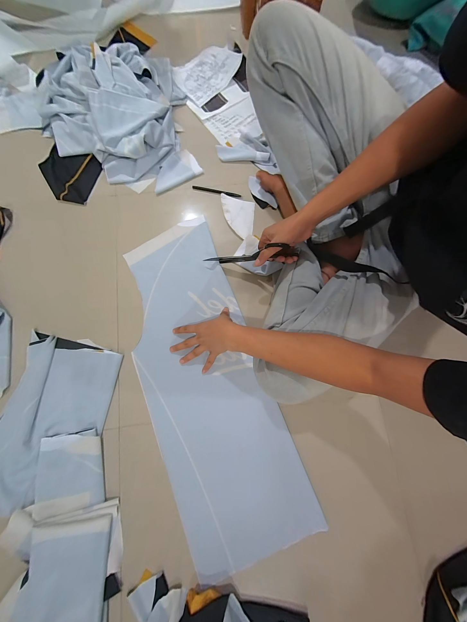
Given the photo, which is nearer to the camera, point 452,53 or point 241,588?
point 452,53

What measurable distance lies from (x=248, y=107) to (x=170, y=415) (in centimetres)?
89.8

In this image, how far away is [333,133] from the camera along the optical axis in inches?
15.53

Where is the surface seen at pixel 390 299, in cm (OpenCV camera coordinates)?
(29.9, -2.2, 40.1)

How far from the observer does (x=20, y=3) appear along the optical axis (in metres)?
0.783

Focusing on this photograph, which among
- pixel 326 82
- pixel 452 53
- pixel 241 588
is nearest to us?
pixel 452 53

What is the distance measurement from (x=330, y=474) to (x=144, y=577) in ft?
1.476

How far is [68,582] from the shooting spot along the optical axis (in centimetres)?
43.8

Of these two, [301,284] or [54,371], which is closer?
[301,284]

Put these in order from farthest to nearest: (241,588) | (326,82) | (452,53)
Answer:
(241,588) → (326,82) → (452,53)

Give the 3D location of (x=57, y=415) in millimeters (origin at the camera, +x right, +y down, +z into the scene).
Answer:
(-400, 238, 476)

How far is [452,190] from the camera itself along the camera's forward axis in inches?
11.00

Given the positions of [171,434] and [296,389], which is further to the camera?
[171,434]

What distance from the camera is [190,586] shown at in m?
0.427

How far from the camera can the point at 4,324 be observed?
1.686 feet

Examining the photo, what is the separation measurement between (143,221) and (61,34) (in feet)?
2.491

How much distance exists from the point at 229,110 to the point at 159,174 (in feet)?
1.005

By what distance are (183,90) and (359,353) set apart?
0.873 meters

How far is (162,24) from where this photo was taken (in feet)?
2.393

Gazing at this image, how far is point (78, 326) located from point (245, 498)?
0.562m

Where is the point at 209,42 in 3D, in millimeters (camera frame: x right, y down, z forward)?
(-84, -944, 737)

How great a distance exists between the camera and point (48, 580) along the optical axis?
1.456 feet

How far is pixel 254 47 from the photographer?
0.373 m
